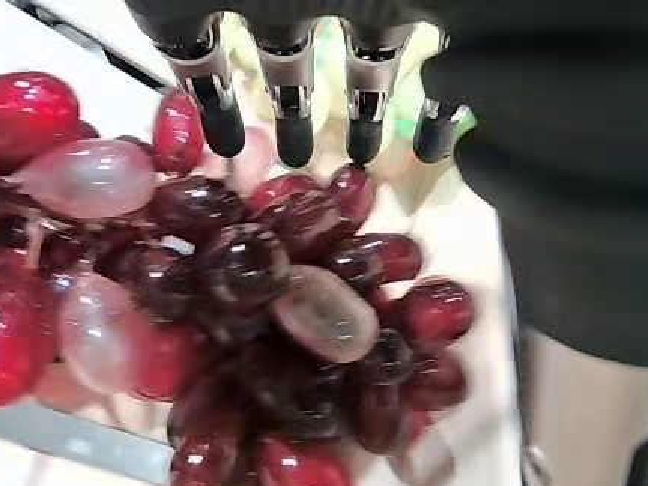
For this photo, is the point at (618, 236) or the point at (283, 205) closer to the camera?
point at (618, 236)
Is the point at (358, 85) or the point at (9, 333) the nearer one?
point at (9, 333)
Is the point at (184, 130) at less than 8.2 centimetres from the camera? Write 1 for yes and 0 for no.
0
Estimate depth: the point at (244, 270). Use cm. A rough figure will do. Just the number.
12
How far does the point at (549, 110) lie from the point of view of this shot? Use cm. A rough figure will do. Just the number.
5
